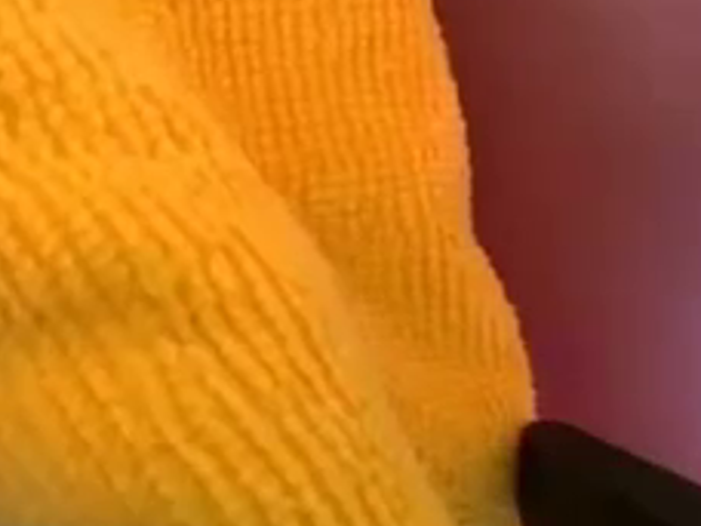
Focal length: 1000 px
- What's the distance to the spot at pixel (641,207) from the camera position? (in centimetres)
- 15.1 centimetres
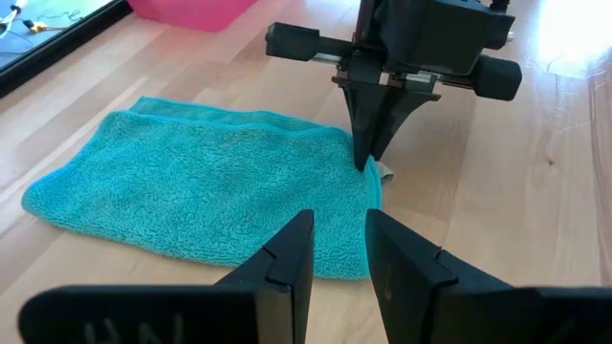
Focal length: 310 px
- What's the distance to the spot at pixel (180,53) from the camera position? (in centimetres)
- 41.3 centimetres
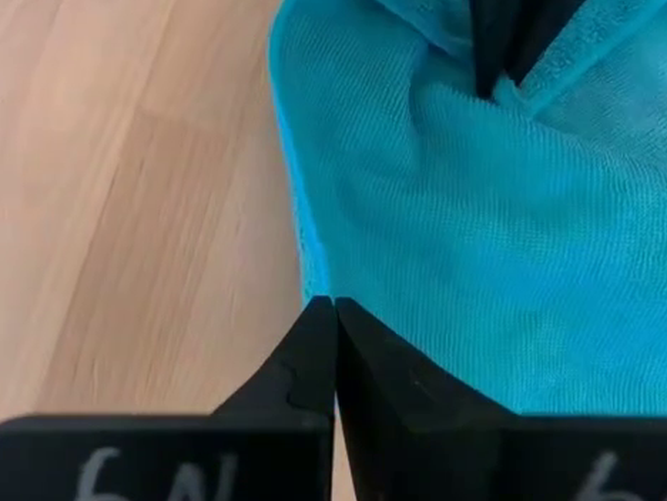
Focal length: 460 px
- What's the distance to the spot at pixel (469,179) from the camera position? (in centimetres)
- 19.0 centimetres
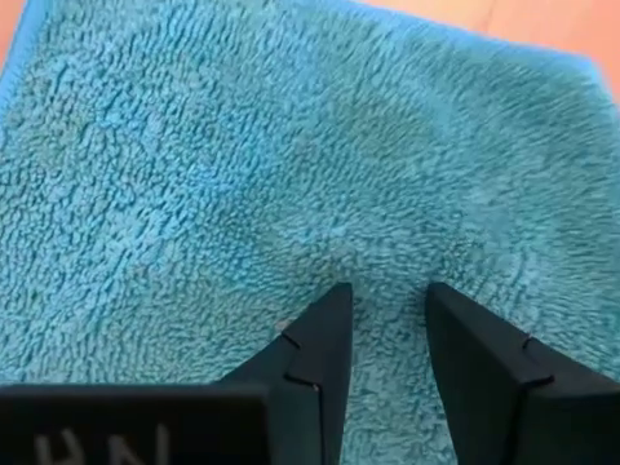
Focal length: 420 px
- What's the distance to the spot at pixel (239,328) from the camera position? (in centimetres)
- 11.0 centimetres
